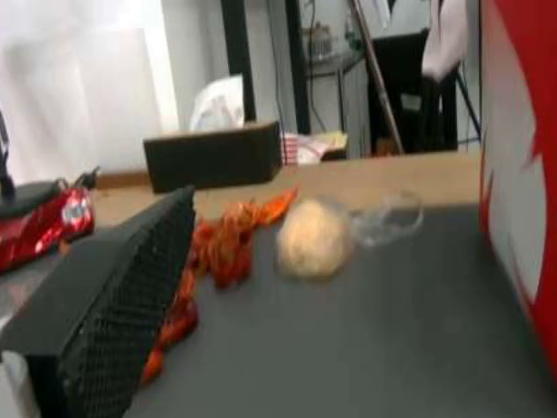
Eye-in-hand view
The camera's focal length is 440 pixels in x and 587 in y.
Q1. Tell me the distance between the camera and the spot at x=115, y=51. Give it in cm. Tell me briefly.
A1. It's roughly 88 cm from the lens.

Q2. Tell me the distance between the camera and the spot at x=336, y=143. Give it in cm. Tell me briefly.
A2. It's roughly 138 cm from the lens.

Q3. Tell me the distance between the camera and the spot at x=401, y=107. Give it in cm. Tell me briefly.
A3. It's roughly 260 cm from the lens.

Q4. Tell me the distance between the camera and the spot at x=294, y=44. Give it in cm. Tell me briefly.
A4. It's roughly 138 cm from the lens.

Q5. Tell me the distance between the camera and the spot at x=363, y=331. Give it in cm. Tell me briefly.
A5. It's roughly 36 cm from the lens.

